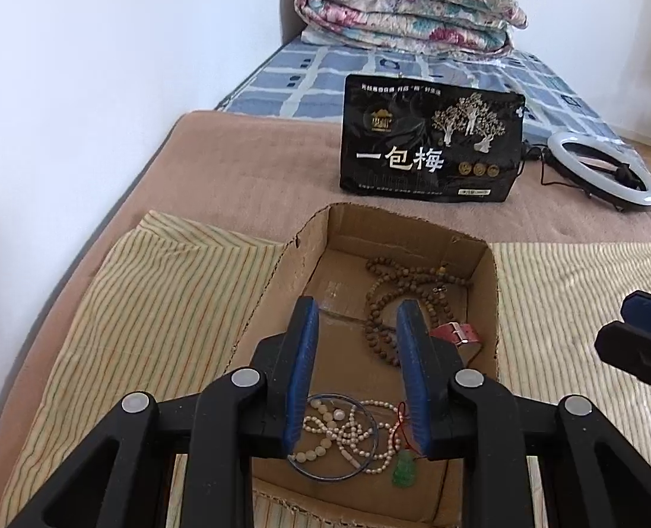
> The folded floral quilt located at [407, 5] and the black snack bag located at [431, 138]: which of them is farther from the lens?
The folded floral quilt is deeper.
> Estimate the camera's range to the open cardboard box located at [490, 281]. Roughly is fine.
0.30 m or so.
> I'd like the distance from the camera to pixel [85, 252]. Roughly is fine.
0.39 m.
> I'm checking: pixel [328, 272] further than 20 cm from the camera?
Yes
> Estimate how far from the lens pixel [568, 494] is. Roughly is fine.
About 0.05 m.
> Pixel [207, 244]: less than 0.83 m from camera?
Yes
